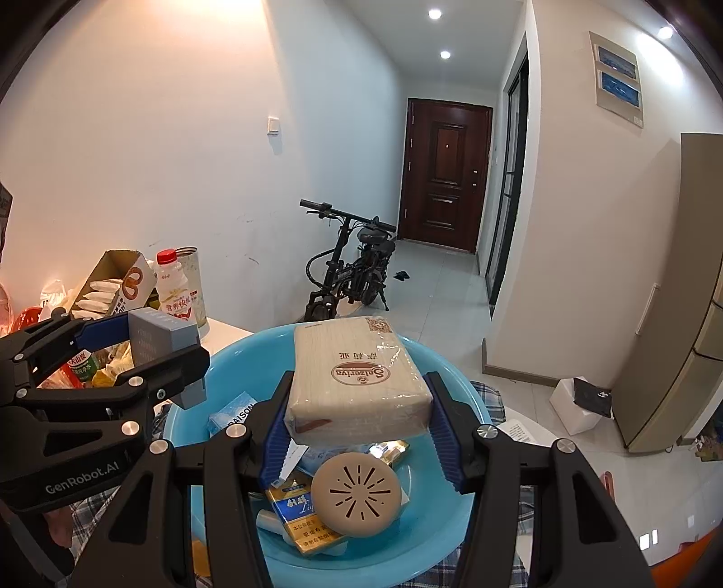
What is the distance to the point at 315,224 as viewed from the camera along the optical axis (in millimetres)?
1750

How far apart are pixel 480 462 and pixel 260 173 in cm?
135.5

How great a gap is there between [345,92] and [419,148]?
80.22 inches

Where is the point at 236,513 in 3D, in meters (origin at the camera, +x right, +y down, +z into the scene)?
(-0.028, 0.047, 0.045)

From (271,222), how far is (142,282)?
0.963 meters

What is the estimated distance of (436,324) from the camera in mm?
2022

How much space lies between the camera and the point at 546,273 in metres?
1.151

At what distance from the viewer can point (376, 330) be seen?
0.439 feet

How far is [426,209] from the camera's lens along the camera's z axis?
3644 mm

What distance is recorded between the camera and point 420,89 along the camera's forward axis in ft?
9.445

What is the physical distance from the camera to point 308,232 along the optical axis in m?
1.698

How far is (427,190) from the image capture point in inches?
138.82

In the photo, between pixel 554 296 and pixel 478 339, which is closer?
pixel 554 296

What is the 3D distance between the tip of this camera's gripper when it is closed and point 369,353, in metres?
0.021

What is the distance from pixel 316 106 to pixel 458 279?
217.4cm

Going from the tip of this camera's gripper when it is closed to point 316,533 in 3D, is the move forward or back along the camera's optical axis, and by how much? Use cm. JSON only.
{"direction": "forward", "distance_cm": 3.9}

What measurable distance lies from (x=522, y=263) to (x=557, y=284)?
0.745 feet

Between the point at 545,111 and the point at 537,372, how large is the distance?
141.5cm

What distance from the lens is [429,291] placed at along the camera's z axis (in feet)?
8.244

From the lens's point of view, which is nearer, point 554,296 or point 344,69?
point 554,296

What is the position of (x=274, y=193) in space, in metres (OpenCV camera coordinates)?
(-0.441, -0.566, 1.274)

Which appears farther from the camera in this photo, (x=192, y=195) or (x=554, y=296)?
(x=554, y=296)

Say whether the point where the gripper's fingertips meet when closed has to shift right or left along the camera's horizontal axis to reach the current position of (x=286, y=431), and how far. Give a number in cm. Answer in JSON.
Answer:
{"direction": "left", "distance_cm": 2.8}

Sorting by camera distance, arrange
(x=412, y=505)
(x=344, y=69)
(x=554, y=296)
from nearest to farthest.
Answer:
(x=412, y=505) → (x=554, y=296) → (x=344, y=69)

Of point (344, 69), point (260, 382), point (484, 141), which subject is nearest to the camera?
point (260, 382)

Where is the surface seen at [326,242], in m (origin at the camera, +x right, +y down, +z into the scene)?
(-0.255, -0.457, 1.962)

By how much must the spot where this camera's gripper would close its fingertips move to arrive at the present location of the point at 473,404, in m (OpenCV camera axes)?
(0.107, 0.059, 0.112)
